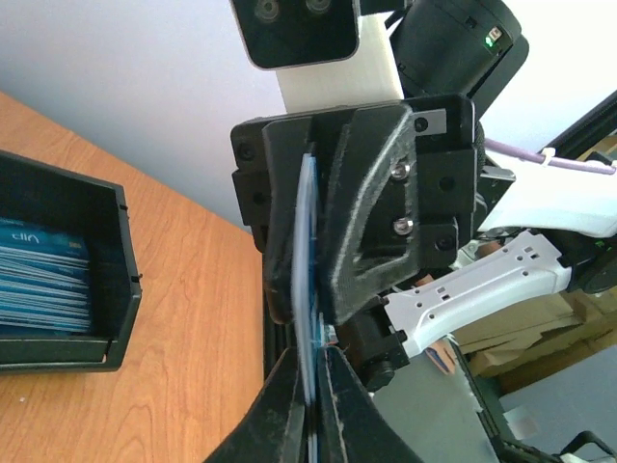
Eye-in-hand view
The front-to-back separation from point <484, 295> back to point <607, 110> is 21.4 cm.
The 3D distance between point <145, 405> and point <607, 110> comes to 79.4 cm.
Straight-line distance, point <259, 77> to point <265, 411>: 56.3 cm.
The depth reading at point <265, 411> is 6.3 cm.
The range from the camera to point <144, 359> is 36.7 cm.
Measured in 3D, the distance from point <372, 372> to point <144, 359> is 23.5 cm.
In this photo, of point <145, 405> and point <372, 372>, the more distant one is point <372, 372>.
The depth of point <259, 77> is 55.9 cm.
